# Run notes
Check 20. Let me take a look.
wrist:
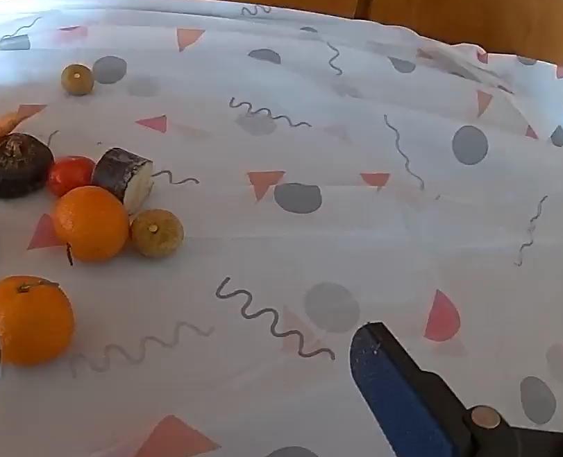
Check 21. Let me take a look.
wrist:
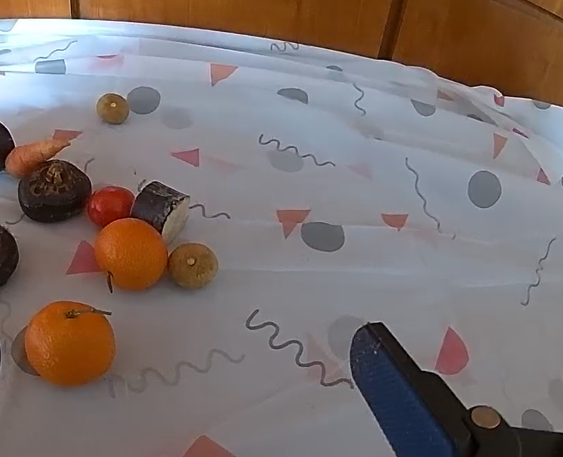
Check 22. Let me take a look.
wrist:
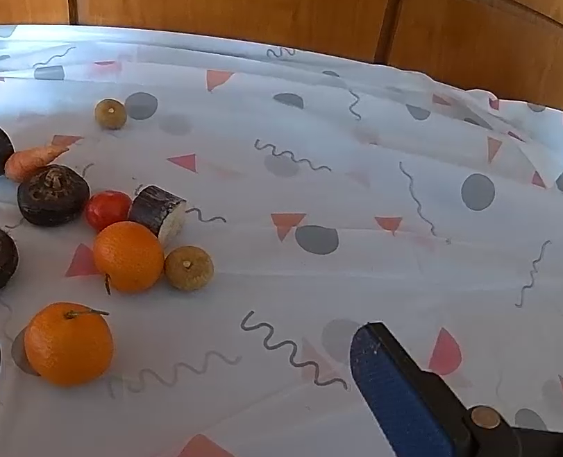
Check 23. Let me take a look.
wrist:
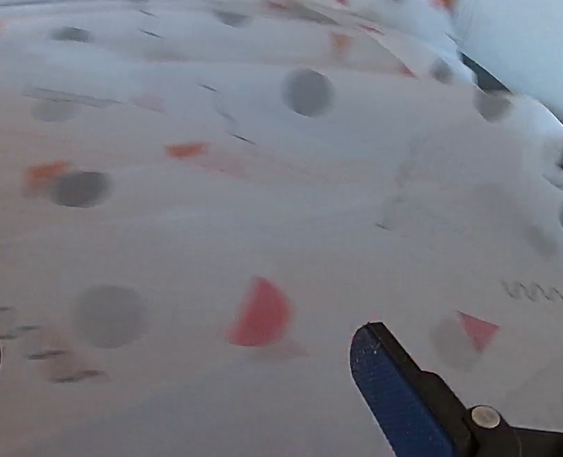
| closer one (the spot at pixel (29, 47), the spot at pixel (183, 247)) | spot at pixel (183, 247) |
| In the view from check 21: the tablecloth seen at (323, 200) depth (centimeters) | 29.9 |
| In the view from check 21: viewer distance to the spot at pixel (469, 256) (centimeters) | 29.2 |
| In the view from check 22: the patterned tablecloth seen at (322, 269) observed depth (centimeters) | 25.9 |
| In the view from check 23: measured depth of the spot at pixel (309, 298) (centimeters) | 18.6 |
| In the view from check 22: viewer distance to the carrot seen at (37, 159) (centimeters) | 23.4 |
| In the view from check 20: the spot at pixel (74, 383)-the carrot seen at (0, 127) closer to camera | spot at pixel (74, 383) |
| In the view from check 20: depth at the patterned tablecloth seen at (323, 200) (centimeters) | 25.9 |
